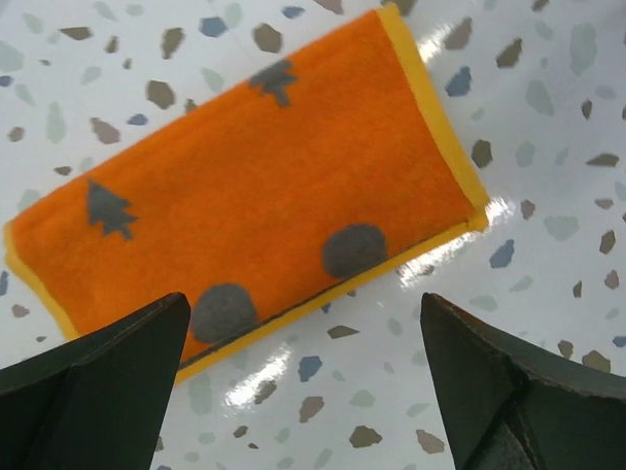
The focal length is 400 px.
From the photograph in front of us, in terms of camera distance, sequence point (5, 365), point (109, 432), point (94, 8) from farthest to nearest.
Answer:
point (5, 365)
point (94, 8)
point (109, 432)

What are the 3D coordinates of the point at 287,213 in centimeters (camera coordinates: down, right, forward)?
(-1.2, -1.4, 22.2)

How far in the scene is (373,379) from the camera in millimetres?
246

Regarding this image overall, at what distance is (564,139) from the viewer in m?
0.225

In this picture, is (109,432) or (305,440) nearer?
(109,432)

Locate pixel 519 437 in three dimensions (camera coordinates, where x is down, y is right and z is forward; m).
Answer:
(0.039, 0.039, 0.075)

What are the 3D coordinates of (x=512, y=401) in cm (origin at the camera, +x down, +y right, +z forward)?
(3.3, 4.0, 7.8)

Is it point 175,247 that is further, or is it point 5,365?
point 5,365

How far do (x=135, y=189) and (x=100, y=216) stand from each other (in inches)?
1.03

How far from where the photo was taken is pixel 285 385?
0.250 m

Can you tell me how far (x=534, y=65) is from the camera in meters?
0.222

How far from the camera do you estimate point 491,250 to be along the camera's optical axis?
234mm

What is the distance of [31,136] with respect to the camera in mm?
246

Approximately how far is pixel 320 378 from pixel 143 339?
0.517 feet

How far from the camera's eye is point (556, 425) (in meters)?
0.063

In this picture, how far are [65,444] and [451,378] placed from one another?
0.094m

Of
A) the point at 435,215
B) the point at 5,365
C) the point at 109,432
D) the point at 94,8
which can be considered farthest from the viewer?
the point at 5,365

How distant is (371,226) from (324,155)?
0.046 meters

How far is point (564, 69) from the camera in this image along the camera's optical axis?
0.222 meters

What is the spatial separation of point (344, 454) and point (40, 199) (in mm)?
238

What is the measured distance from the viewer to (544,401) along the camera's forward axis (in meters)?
0.067

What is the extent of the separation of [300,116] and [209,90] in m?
0.062

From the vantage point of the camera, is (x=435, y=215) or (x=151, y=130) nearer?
(x=435, y=215)
